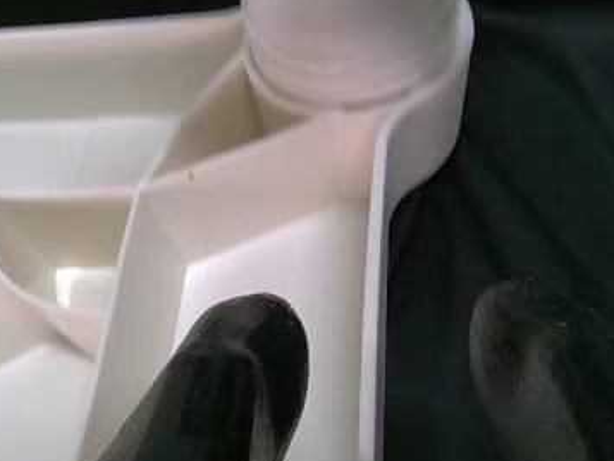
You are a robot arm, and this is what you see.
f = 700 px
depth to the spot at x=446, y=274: 15.3cm
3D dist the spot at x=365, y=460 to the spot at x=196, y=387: 3.8cm
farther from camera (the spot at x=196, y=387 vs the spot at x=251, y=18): the spot at x=251, y=18
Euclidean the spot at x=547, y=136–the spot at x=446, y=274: 4.4cm
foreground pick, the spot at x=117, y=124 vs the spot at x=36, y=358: the spot at x=36, y=358
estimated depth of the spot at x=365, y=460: 9.9cm
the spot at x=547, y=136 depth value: 16.7cm
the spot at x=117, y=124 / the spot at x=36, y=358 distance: 7.1cm
